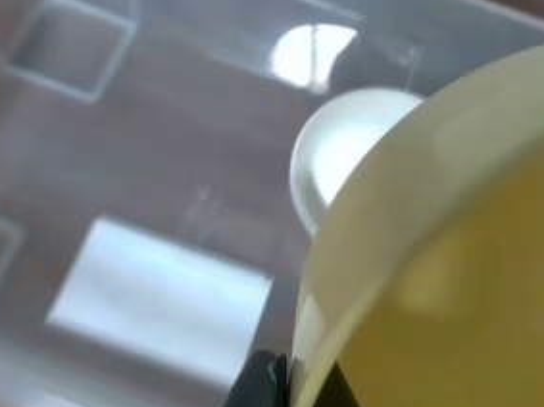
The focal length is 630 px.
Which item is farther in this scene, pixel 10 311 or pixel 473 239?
pixel 10 311

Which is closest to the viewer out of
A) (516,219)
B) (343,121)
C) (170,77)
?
(516,219)

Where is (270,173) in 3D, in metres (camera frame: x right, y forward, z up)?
(-0.001, 0.427, 0.021)

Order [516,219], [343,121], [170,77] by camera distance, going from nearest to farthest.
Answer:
[516,219] < [343,121] < [170,77]

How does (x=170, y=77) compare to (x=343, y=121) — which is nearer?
(x=343, y=121)

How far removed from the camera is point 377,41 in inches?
15.05

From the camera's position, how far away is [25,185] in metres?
0.409

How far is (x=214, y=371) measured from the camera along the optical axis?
0.384 meters

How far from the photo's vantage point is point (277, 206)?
0.420 metres

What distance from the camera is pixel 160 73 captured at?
44.3 cm

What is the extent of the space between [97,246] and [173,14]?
0.167 m

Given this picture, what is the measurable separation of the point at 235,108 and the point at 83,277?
0.153 m

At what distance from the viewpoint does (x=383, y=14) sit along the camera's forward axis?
0.359 meters

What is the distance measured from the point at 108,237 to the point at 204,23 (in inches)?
6.23

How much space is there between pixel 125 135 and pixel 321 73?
0.142 meters

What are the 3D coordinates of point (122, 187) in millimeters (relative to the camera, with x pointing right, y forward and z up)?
(-99, 415, 11)

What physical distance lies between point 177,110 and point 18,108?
0.108 m

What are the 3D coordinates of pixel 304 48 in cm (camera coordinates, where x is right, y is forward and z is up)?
(2.2, 41.6, 10.5)

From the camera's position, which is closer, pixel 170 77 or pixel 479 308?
pixel 479 308

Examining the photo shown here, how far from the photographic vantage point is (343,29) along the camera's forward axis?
383mm

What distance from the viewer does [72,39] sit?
0.445m

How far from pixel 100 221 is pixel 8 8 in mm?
155

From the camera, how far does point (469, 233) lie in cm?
14.4
